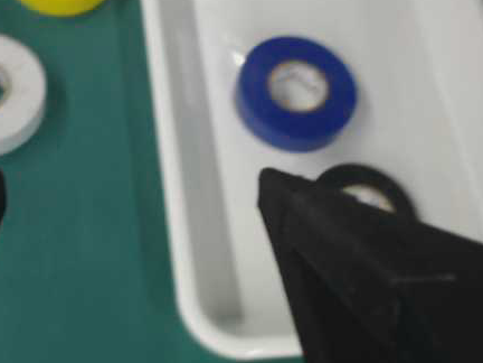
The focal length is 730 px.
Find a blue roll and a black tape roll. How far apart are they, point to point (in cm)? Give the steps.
Blue roll: pixel (299, 128), depth ~ 43.0 cm
Black tape roll: pixel (373, 187), depth ~ 41.8 cm
Difference in the image plane ~ 5.3 cm
Depth difference = 43.0 - 41.8 = 1.2 cm
Straight-line distance = sqrt(difference in the image plane**2 + depth difference**2) = sqrt(5.3**2 + 1.2**2) = 5.4 cm
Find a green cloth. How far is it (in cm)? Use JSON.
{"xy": [75, 320], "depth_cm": 38.4}
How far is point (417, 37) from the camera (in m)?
0.494
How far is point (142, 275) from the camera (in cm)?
40.0
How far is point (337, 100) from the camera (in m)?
0.438
